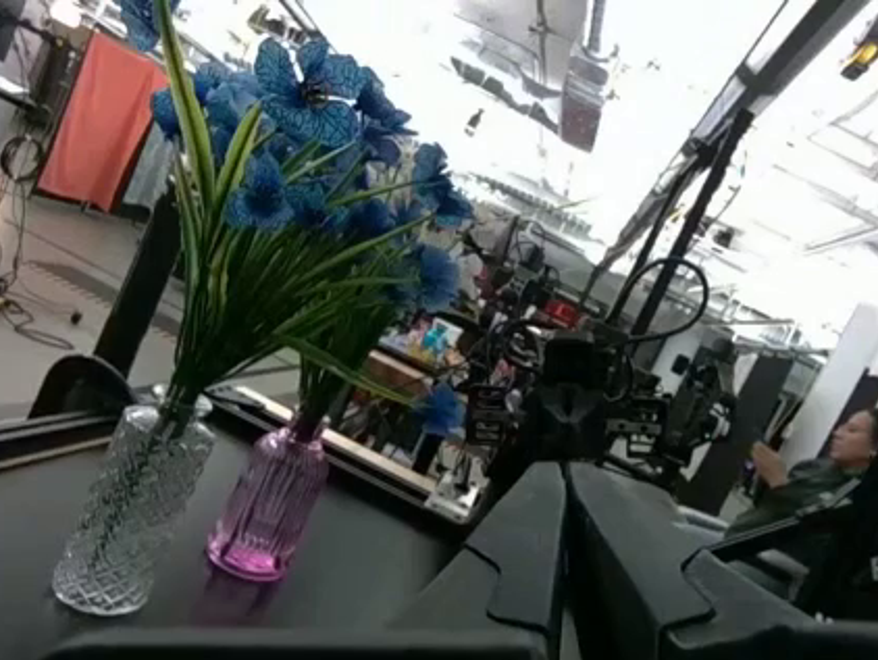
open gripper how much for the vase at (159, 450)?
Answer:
51 mm
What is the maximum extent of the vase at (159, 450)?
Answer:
133 mm
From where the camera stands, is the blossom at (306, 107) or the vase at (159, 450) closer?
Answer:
the blossom
